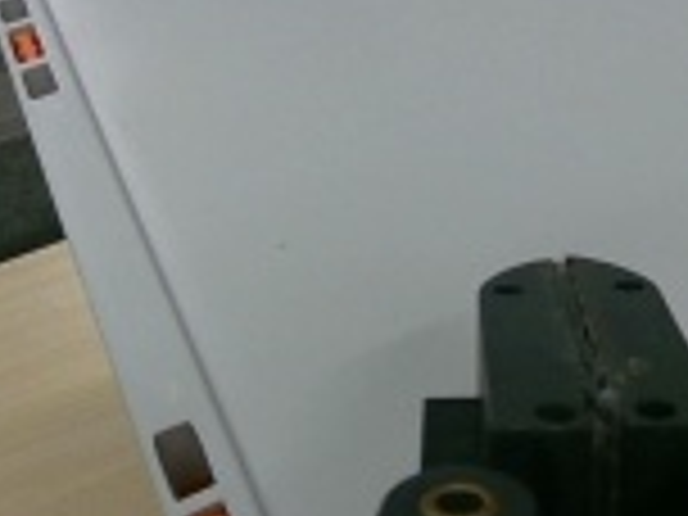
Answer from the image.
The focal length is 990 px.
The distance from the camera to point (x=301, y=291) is 13.1 cm.
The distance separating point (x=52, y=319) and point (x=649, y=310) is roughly 31.5 cm.
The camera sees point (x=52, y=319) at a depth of 37.4 cm.
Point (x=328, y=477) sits 10.3 cm from the camera.
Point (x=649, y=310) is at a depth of 8.8 cm.
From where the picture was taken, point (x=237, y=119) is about 15.9 cm away.
